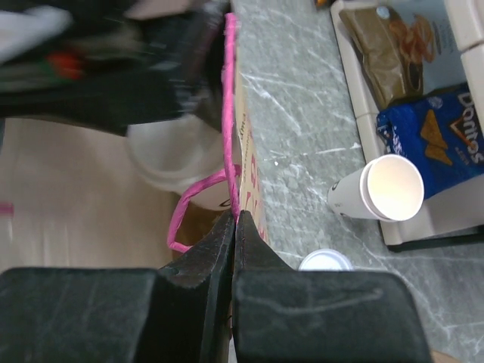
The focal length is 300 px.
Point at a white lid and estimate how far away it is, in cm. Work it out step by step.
Location: (323, 260)
Opposite edges: (304, 259), (348, 259)
Size in pixels = 348 − 304 = 44 px
Real size ≈ 6.9 cm
Distance = focal length × real size ÷ size in pixels = 300 × 6.9 ÷ 44 = 47.0 cm
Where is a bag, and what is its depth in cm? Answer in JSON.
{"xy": [246, 198], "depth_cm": 14.6}
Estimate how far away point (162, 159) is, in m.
0.199
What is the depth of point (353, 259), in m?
0.493
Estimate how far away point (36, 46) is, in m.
0.078
